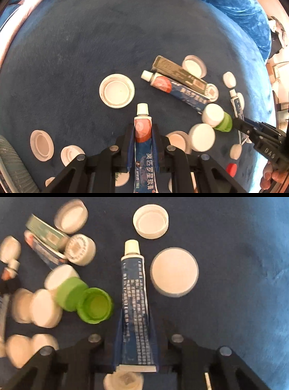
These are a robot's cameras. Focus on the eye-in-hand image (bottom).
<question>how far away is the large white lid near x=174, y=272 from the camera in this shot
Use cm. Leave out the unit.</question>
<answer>12.9</answer>
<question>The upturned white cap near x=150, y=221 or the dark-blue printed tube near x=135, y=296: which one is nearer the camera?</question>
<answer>dark-blue printed tube</answer>
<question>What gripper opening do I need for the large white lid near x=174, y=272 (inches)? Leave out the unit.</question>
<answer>1.7</answer>
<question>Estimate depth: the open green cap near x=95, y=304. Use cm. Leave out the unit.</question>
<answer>13.8</answer>
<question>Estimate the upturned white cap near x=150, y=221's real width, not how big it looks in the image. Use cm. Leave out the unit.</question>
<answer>3.6</answer>
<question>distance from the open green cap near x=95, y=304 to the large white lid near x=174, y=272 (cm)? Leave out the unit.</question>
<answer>7.5</answer>
